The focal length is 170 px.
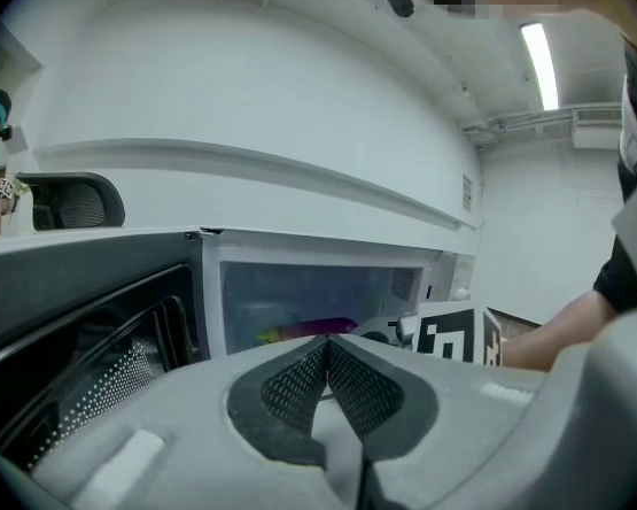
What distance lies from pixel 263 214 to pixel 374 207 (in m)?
1.015

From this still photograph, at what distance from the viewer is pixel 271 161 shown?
111.8 cm

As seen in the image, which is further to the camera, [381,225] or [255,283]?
[381,225]

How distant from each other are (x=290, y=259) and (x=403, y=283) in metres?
0.218

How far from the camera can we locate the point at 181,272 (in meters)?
0.106

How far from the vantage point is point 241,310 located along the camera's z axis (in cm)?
40.1

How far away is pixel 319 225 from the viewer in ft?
4.549

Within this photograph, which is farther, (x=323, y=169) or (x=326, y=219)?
(x=326, y=219)

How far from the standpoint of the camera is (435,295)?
0.261 m

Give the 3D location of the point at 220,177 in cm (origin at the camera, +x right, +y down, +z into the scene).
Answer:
(-66.9, -52.1, 104.4)

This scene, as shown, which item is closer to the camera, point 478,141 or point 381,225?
point 381,225

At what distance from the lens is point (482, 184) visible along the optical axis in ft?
7.722

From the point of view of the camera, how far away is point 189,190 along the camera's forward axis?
3.217 feet

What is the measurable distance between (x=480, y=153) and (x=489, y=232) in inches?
61.56

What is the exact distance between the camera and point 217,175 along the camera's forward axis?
103.2 cm

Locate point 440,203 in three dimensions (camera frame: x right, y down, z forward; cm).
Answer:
(149.7, -62.9, 180.8)

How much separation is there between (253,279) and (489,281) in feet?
11.947
